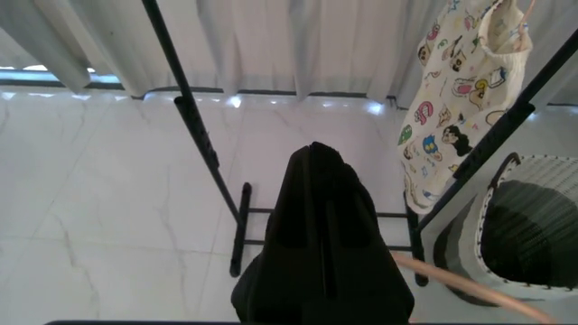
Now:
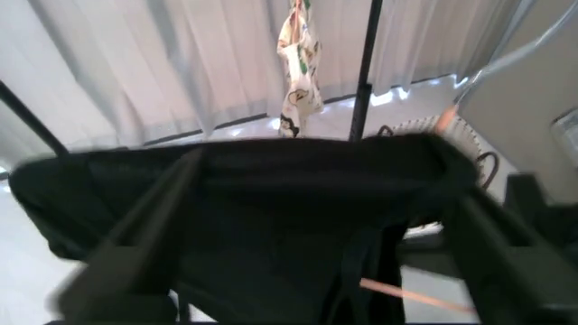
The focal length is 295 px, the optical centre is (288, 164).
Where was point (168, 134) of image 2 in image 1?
[263, 88]
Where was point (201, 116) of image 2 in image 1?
[301, 78]
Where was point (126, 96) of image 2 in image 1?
[237, 40]
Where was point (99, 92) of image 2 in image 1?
[214, 30]
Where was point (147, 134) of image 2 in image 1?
[244, 83]
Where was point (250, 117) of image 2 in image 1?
[348, 94]
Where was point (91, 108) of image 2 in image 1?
[202, 44]
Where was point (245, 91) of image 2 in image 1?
[352, 65]
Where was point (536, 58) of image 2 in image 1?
out of view
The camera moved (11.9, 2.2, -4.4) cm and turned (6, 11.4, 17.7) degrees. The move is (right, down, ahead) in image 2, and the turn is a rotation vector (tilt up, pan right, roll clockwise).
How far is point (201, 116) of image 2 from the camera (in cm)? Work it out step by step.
Same point in image 1: (301, 78)
Lens distortion: small
Without the rotation = (301, 78) rotated by (-6, -11.4, -17.7) degrees = (221, 118)
Disparity in x = 221 - 201 = 20 px
Pixels from centre = 221 - 288 = -67 px
Depth = (focal length × move right - pixels from centre × move ahead) / disparity = (295 × 11.9 - (-67) × (-4.4)) / 20 = (3510.5 - 294.8) / 20 = 3215.7 / 20 = 160.8 cm
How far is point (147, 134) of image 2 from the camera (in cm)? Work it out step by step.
Same point in image 1: (244, 83)
Lens distortion: small
Without the rotation = (244, 83) rotated by (-6, -11.4, -17.7) degrees = (165, 138)
Disparity in x = 165 - 147 = 18 px
Pixels from centre = 165 - 288 = -123 px
Depth = (focal length × move right - pixels from centre × move ahead) / disparity = (295 × 11.9 - (-123) × (-4.4)) / 18 = (3510.5 - 541.2) / 18 = 2969.3 / 18 = 165.0 cm
